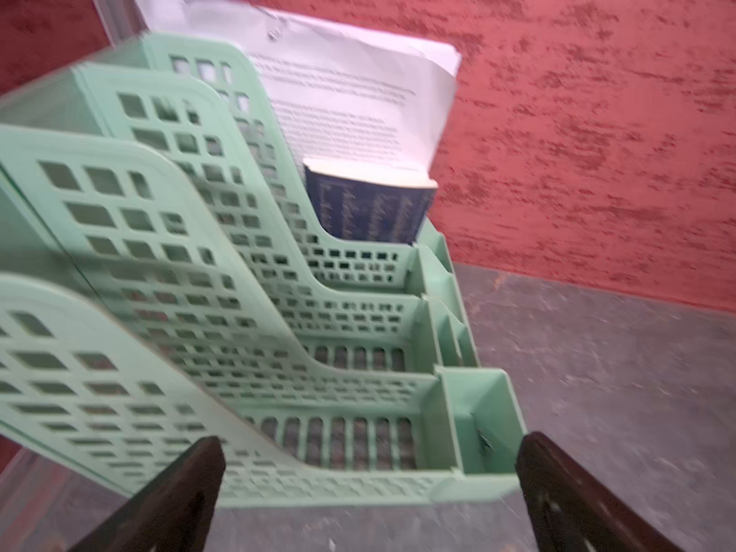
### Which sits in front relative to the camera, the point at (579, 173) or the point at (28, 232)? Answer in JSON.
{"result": "point at (28, 232)"}

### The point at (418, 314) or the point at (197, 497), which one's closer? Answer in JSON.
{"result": "point at (197, 497)"}

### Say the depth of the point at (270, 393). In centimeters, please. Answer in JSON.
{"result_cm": 31.4}

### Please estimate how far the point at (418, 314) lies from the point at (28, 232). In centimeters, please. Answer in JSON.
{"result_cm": 31.1}

